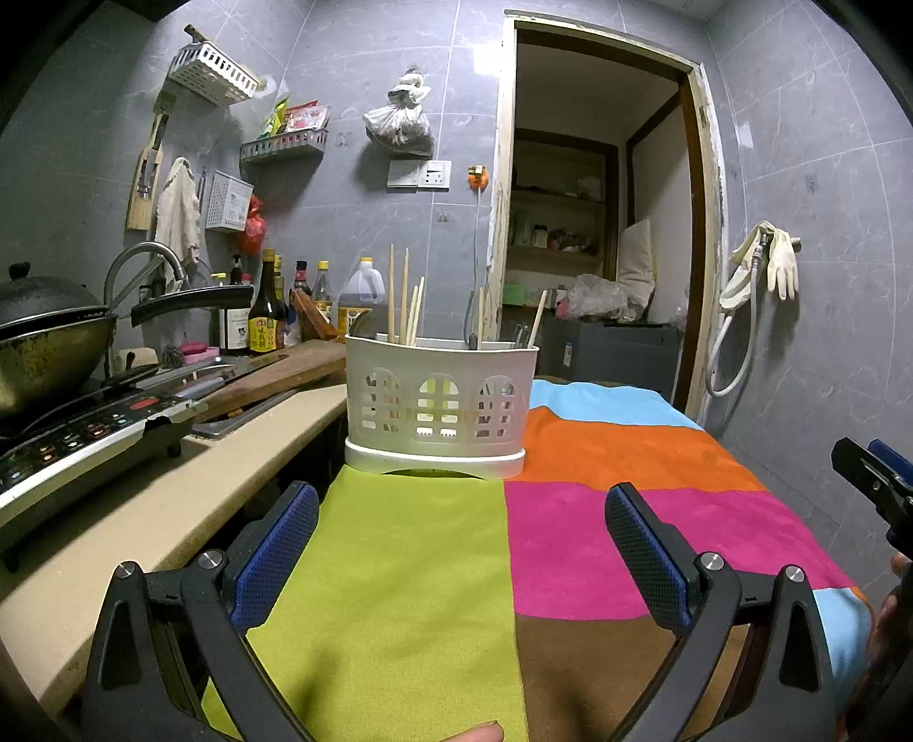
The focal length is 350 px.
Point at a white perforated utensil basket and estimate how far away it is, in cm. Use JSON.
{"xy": [442, 405], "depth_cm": 31.5}
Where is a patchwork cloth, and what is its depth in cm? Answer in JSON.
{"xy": [439, 607], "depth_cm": 16.9}
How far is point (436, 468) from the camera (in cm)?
32.5
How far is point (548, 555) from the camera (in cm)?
22.1
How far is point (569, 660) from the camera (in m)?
0.132
